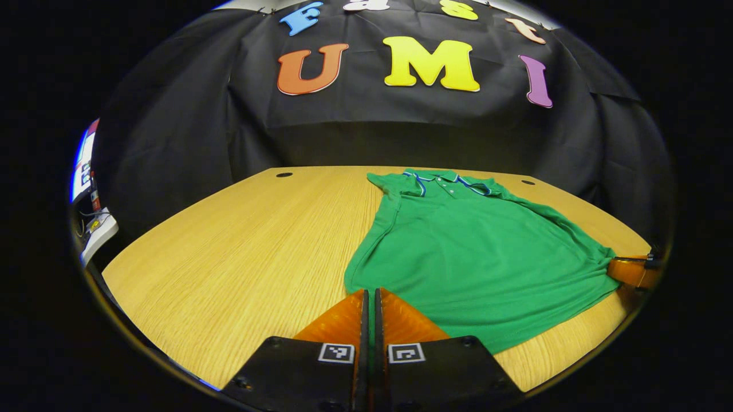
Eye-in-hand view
> Is the green polo shirt at x=469, y=252 more than 77 mm from where the picture was taken?
yes
> Tell me how far into the scene the wooden table at x=228, y=257 sits, measured from the camera. Use a full sentence.
In this image, the depth of the wooden table at x=228, y=257 is roughly 170 mm.
> Between the point at x=468, y=189 and the point at x=246, y=146, how much farther out is the latter? Use a full sentence.
The point at x=246, y=146 sits deeper in the scene than the point at x=468, y=189, by 220 mm.
> Is the point at x=489, y=270 more in the foreground than the point at x=513, y=247?
yes
> Is it the point at x=273, y=253 or the point at x=412, y=77 that's farther from the camera? Use a full sentence.
Looking at the point at x=273, y=253 and the point at x=412, y=77, the one further back is the point at x=412, y=77.
> What's the range from the camera to the point at x=320, y=264? Use a full sentence.
The estimated depth of the point at x=320, y=264 from the camera is 179 mm.
